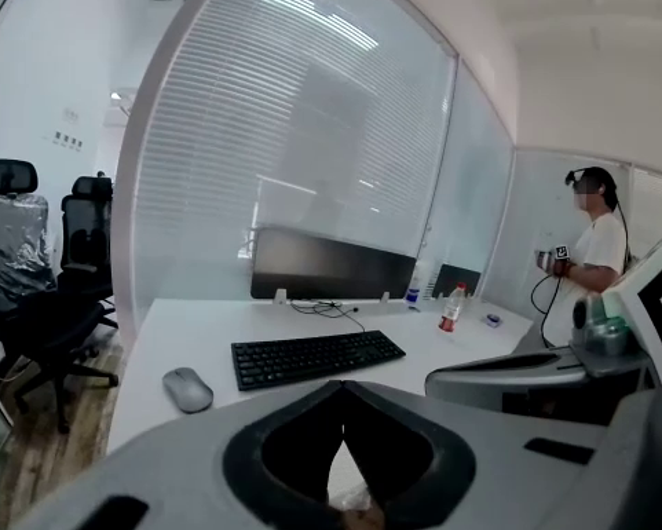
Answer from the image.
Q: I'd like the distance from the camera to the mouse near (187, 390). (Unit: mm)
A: 260 mm
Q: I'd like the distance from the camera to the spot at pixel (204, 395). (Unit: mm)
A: 263 mm
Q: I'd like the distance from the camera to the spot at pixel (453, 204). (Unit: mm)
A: 1169 mm
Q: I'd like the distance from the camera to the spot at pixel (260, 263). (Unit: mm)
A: 650 mm
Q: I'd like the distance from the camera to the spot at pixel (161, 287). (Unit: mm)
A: 543 mm
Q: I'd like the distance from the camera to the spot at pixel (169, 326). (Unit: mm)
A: 425 mm
